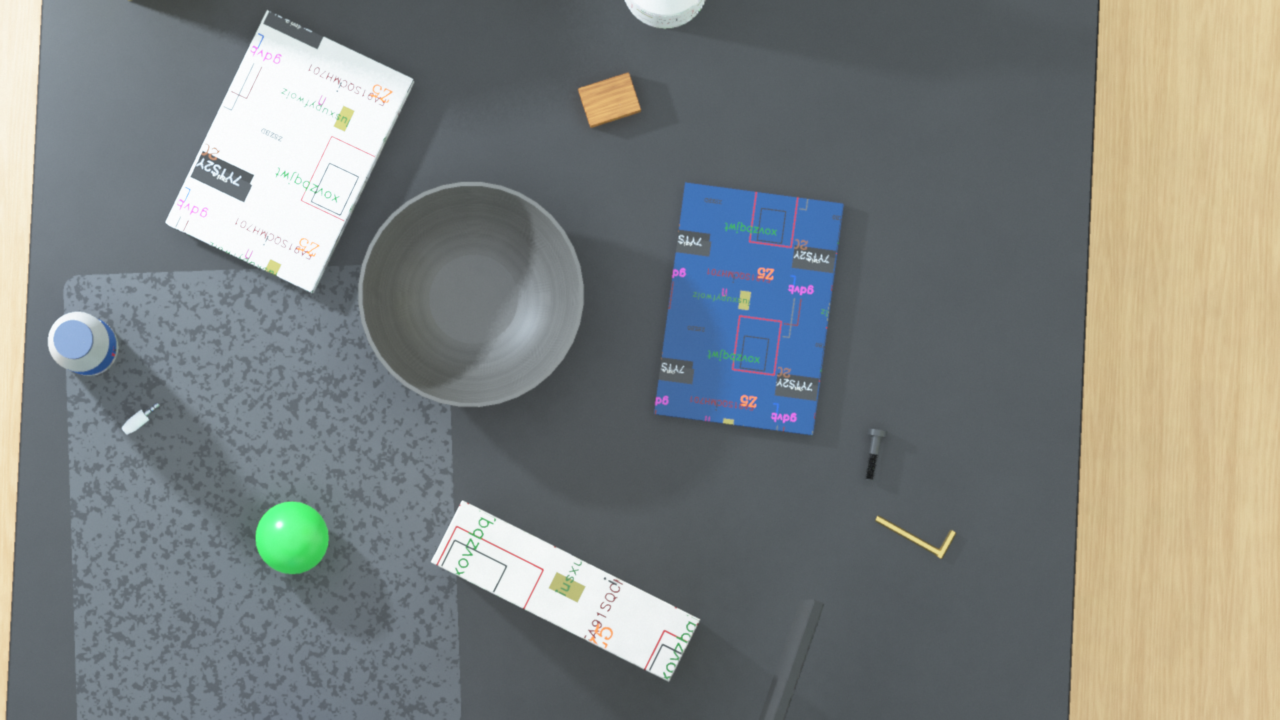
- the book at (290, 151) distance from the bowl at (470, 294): 0.2 metres
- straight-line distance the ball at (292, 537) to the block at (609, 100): 0.4 metres
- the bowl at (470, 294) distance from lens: 4.6 metres
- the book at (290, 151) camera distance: 4.6 metres
